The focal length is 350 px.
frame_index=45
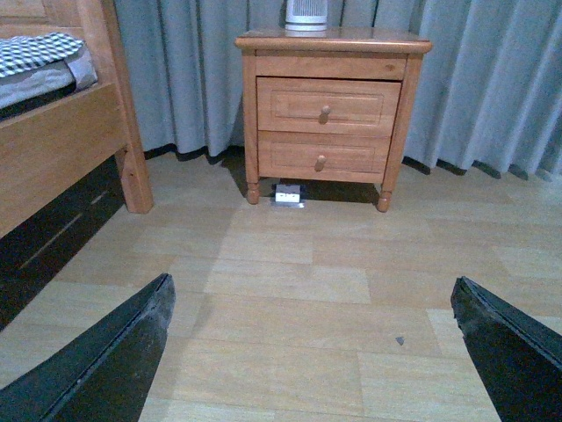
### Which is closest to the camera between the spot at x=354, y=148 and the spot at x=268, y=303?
The spot at x=268, y=303.

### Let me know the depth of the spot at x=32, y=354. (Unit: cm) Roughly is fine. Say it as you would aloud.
Sixty-five centimetres.

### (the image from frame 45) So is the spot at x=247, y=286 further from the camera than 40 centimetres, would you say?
Yes.

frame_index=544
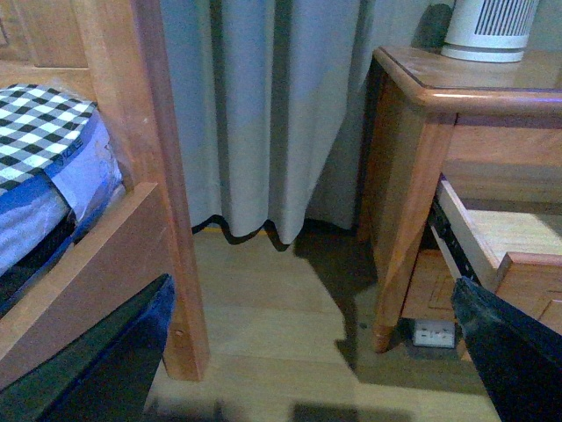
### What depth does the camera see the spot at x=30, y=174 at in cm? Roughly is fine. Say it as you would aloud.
Twenty-seven centimetres.

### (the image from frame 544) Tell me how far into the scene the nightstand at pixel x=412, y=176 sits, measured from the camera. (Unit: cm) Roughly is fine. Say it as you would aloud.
Forty-six centimetres.

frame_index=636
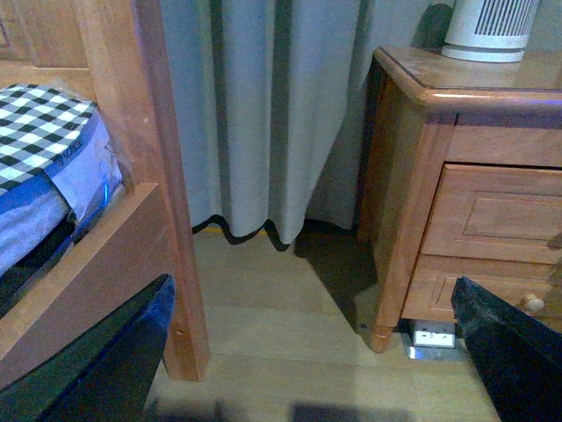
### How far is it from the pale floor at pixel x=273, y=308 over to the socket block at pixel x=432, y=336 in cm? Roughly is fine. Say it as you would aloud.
Thirty-three centimetres.

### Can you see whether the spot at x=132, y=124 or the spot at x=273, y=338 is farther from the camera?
The spot at x=273, y=338.

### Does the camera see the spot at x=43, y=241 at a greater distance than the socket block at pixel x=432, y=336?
No.

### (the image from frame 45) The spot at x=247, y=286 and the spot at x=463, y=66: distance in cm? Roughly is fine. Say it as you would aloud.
Ninety-seven centimetres.

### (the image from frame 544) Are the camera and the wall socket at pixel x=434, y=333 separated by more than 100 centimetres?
No.

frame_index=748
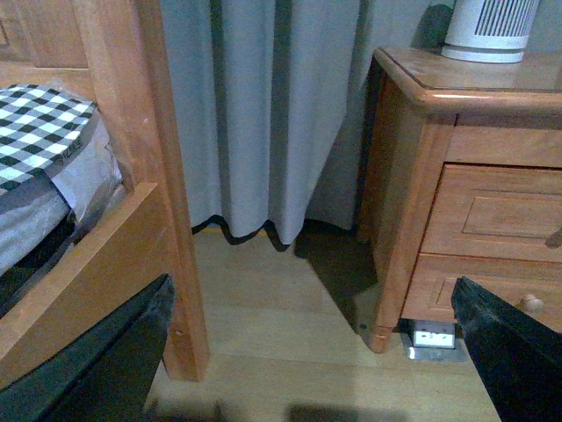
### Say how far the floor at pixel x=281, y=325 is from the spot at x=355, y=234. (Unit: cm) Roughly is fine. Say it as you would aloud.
Thirty-eight centimetres.

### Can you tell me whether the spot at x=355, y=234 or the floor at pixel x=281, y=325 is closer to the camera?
The floor at pixel x=281, y=325.

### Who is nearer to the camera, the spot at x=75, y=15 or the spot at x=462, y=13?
The spot at x=75, y=15.

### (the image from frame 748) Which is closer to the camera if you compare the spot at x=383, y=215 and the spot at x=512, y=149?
The spot at x=512, y=149.

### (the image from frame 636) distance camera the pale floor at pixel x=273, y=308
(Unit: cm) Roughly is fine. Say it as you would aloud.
Seventy-seven centimetres.

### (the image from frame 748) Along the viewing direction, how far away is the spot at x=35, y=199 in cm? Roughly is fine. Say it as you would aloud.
Twenty-seven centimetres.

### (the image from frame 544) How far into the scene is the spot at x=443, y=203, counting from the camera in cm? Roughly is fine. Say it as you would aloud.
Forty-four centimetres.

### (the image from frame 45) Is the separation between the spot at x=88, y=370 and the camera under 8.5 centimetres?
Yes.

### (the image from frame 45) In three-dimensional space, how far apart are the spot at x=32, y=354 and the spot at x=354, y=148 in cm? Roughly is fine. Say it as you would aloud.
Eighty-seven centimetres.

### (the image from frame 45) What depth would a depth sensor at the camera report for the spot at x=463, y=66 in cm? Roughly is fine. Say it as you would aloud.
One hundred eleven centimetres.

